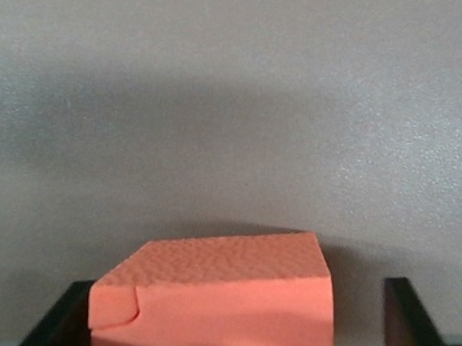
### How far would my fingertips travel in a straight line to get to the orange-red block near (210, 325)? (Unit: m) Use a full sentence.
Distance from the claw tips to the orange-red block near (210, 325) is estimated at 0.045 meters.

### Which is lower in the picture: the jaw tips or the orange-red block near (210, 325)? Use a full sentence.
In the picture, the orange-red block near (210, 325) appears lower than the jaw tips.

